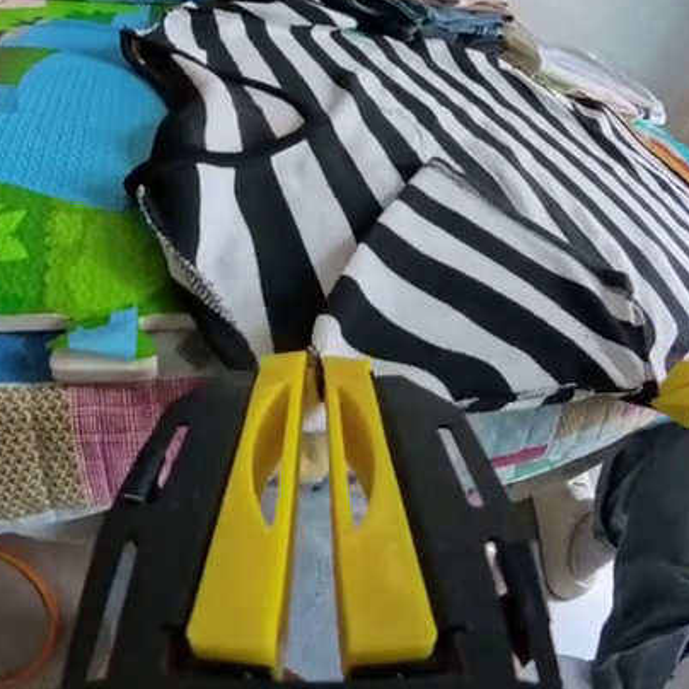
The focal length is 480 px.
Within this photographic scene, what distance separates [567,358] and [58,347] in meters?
0.28

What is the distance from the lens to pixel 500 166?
42.7 centimetres

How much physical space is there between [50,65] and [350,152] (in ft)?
0.94

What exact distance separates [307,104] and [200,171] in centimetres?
19.3

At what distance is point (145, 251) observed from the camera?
0.23 m

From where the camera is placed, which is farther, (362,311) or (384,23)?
(384,23)

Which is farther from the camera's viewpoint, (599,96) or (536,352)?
(599,96)

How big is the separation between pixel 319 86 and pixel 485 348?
0.33 m

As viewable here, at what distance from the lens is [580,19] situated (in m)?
1.13

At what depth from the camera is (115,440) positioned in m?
0.20

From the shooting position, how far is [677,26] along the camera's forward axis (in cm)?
119.5

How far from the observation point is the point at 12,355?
18.8cm

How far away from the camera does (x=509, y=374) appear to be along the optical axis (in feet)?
0.86

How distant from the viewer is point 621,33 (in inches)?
46.88

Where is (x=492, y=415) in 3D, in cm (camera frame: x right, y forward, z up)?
(9.5, 30.1, -4.5)

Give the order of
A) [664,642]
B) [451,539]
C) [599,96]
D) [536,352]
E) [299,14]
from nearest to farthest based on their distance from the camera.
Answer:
[451,539] → [536,352] → [664,642] → [299,14] → [599,96]

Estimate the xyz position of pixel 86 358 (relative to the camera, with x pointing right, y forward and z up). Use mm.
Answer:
(-109, 185, -6)

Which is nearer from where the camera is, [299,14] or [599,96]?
[299,14]

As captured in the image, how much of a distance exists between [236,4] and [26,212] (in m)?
0.51

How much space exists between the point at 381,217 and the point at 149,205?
5.44 inches

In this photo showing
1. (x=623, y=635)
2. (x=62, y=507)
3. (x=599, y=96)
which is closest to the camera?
(x=62, y=507)

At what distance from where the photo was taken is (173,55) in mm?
385

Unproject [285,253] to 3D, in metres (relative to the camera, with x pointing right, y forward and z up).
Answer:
(-0.032, 0.256, 0.050)
